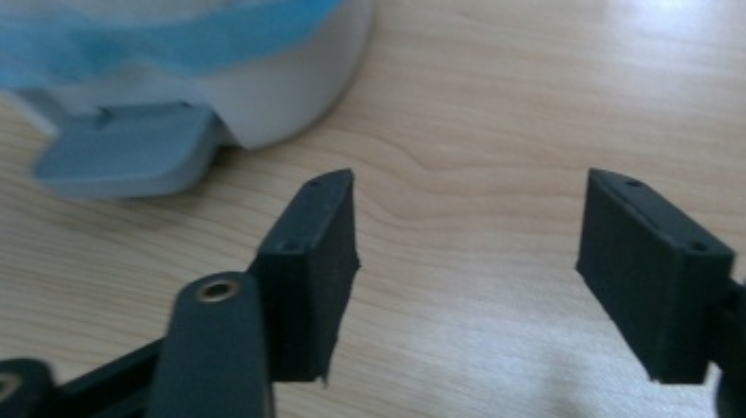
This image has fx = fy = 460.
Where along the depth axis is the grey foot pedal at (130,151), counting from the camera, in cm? 17.6cm
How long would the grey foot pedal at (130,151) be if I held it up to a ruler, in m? 0.067m
